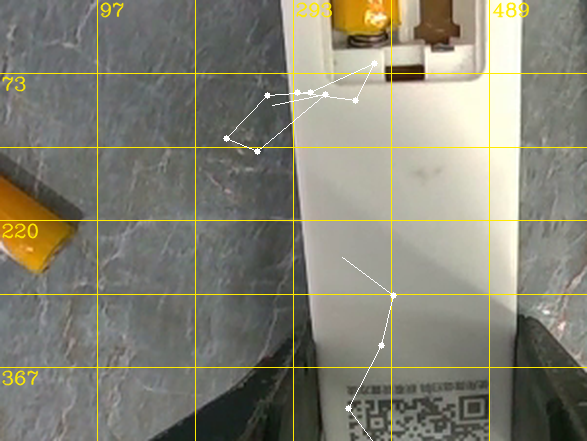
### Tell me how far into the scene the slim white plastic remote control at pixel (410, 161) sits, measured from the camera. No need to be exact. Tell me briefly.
Maybe 12 centimetres.

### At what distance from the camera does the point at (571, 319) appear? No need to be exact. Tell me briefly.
I'd say 15 centimetres.

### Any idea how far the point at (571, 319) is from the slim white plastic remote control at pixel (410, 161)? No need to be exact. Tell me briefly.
It's about 5 centimetres.

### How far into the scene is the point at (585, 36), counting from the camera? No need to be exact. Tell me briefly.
About 13 centimetres from the camera.

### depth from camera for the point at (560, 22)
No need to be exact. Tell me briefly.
I'd estimate 13 centimetres.

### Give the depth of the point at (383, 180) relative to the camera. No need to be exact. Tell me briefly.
Around 12 centimetres.

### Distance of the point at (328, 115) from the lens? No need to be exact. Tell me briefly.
12 centimetres or so.

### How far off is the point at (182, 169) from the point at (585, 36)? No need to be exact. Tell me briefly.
I'd say 8 centimetres.

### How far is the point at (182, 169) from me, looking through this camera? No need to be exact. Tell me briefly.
About 14 centimetres from the camera.

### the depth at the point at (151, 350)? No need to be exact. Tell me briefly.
16 centimetres.

